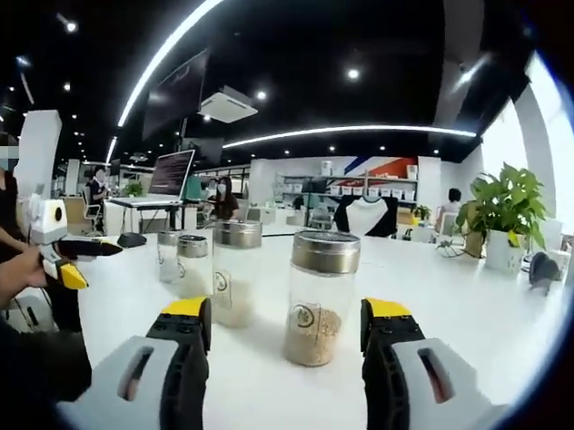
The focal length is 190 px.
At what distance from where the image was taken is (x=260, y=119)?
4130 millimetres

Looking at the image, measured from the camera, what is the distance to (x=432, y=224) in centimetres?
227.4

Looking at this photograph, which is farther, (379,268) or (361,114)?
(361,114)

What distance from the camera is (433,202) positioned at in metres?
3.701

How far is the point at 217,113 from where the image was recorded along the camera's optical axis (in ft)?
9.963

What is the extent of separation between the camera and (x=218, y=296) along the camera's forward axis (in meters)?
0.183

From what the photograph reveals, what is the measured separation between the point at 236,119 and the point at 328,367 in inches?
153.22

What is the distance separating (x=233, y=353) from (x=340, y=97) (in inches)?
148.92

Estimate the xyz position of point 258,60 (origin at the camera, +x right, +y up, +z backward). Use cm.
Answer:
(-41.6, 227.4, -211.2)

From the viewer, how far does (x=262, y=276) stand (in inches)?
14.31

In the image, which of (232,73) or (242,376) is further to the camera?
(232,73)

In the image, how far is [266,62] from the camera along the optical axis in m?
2.158

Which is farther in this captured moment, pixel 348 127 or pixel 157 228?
pixel 348 127

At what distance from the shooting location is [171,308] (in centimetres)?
7.6

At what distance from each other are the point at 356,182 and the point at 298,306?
17.237 feet

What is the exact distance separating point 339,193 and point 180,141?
4.773 m

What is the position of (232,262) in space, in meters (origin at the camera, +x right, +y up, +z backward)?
(-0.053, -0.047, -0.180)

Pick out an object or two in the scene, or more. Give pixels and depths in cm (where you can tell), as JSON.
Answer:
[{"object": "white table", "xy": [470, 315]}, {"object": "potted plant", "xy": [509, 215]}, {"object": "dark monitor", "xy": [172, 173], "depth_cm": 78.9}]
